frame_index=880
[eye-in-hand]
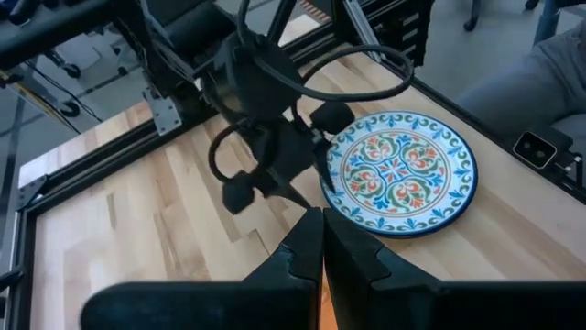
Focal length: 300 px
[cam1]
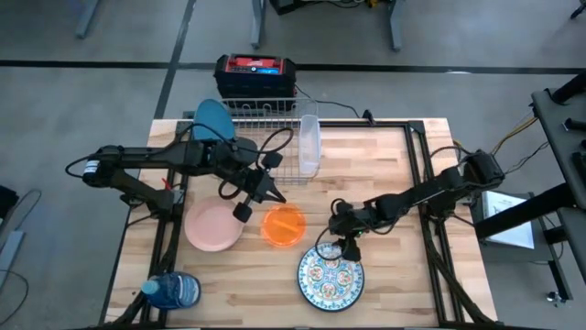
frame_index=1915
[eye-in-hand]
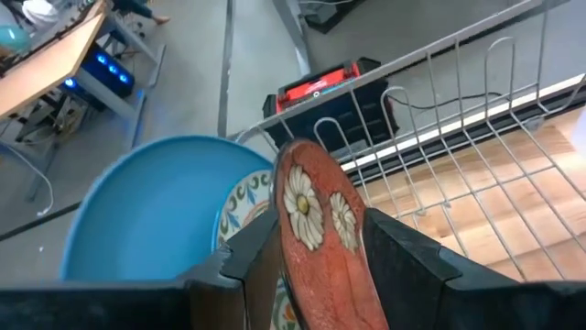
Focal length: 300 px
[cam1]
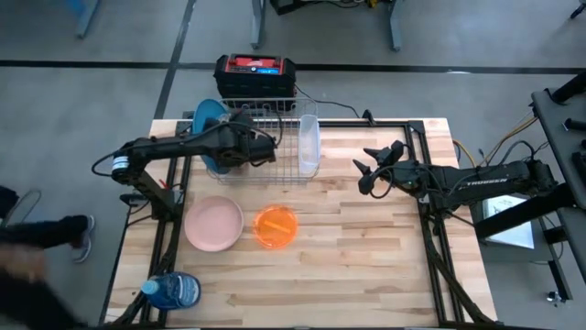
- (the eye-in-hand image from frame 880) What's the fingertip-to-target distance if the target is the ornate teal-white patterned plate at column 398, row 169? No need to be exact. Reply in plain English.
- The ornate teal-white patterned plate at column 398, row 169 is 34 centimeters away.
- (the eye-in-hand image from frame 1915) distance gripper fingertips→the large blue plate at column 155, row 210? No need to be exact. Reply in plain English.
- The large blue plate at column 155, row 210 is 15 centimeters away.
